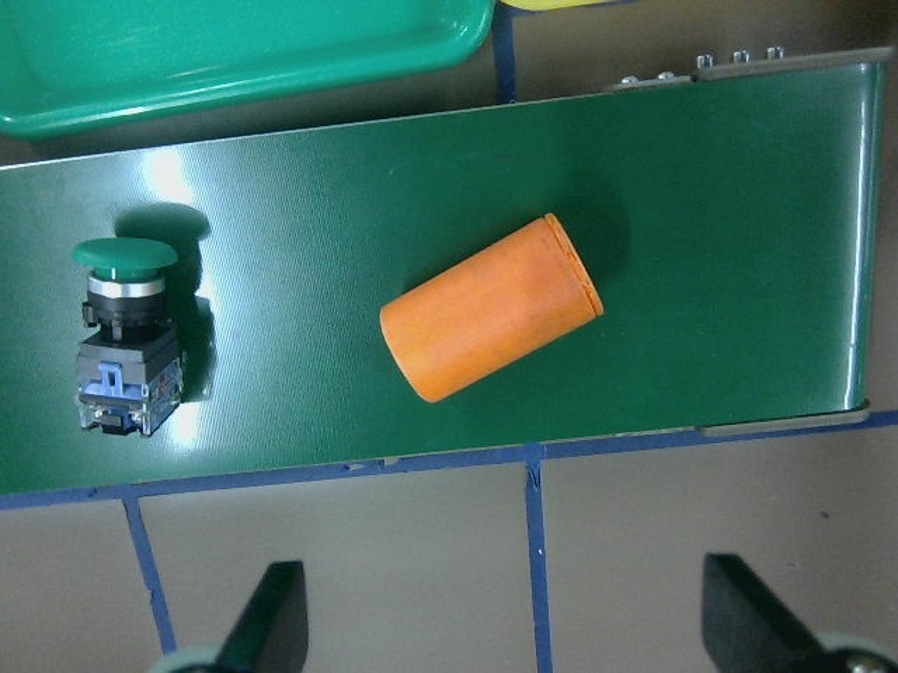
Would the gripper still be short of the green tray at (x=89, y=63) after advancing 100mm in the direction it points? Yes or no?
Yes.
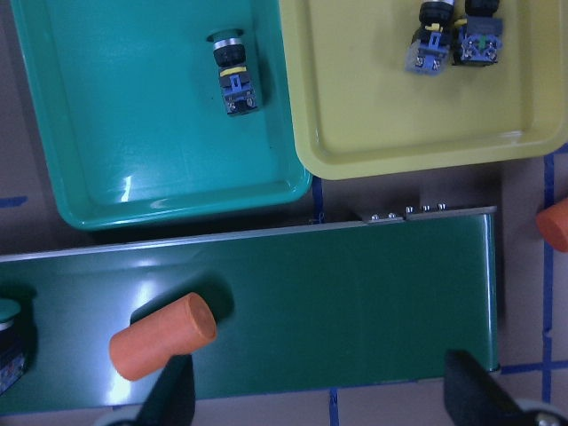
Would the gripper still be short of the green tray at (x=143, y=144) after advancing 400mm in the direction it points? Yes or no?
No.
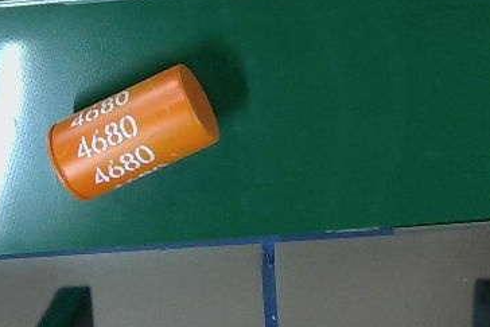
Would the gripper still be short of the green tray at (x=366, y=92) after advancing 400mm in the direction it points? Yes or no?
No.
